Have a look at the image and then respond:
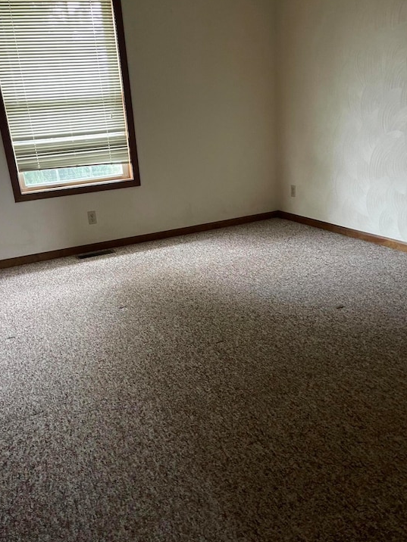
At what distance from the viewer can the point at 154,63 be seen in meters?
4.04

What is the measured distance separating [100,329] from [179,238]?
196 centimetres

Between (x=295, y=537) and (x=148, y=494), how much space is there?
0.46m

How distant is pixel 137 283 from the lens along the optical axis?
129 inches

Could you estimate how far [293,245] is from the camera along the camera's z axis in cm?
391

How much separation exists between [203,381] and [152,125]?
2820 mm

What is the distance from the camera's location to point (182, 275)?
338cm

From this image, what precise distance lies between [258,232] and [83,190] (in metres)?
1.64

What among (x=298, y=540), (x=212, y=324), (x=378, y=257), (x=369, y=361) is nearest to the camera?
(x=298, y=540)

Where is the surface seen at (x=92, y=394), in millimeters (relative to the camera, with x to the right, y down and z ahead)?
(-479, 534, 1982)

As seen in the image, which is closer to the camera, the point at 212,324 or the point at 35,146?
the point at 212,324

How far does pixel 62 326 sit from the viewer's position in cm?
268

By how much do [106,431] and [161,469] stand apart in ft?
1.05

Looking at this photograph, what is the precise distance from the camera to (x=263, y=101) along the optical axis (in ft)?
15.0

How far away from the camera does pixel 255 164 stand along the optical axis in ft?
15.4

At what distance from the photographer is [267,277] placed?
3217mm

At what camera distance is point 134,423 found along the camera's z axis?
69.3 inches

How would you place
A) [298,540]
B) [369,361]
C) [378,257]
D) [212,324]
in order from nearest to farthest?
[298,540]
[369,361]
[212,324]
[378,257]

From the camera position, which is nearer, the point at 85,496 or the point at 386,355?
the point at 85,496

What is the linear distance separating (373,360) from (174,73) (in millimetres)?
3141

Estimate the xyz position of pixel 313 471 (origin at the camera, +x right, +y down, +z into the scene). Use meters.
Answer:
(0.35, 0.64, 1.45)

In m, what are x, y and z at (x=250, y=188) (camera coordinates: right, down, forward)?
(0.47, -0.84, 4.73)

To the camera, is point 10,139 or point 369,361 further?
point 10,139
